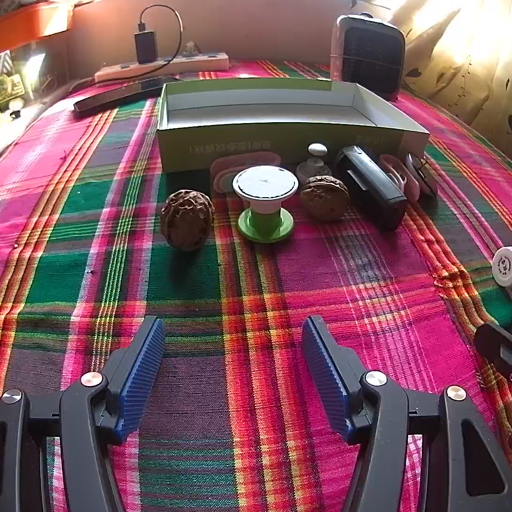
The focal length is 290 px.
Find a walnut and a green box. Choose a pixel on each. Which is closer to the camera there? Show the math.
Walnut: at (186, 216), depth ~ 14.0 cm
Green box: at (330, 110), depth ~ 30.9 cm
Depths: 14.0 < 30.9
Answer: walnut
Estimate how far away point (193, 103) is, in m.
0.298
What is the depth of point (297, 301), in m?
0.136
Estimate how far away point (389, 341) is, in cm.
11.8
